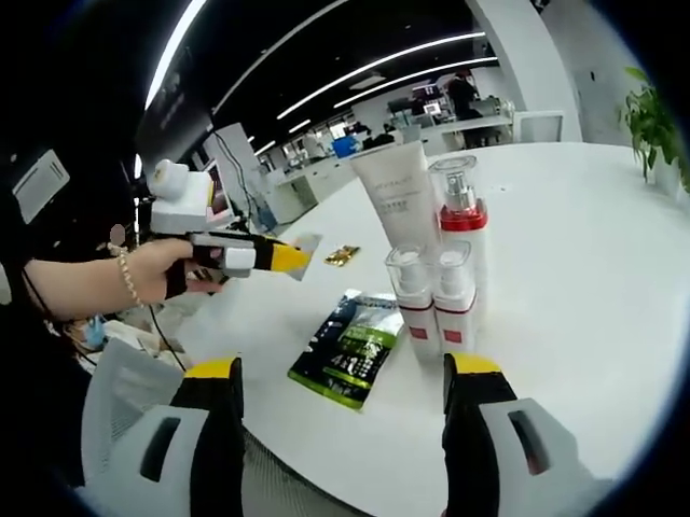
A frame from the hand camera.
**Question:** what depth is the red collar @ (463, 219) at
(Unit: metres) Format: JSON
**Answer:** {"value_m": 0.149}

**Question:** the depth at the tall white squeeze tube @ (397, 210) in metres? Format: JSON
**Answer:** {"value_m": 0.181}

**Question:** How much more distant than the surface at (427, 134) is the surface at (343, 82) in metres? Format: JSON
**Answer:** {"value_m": 1.815}

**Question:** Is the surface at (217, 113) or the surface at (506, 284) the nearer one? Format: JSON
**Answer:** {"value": "surface at (506, 284)"}

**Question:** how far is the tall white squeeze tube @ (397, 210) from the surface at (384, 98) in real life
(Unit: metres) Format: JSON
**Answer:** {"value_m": 5.374}

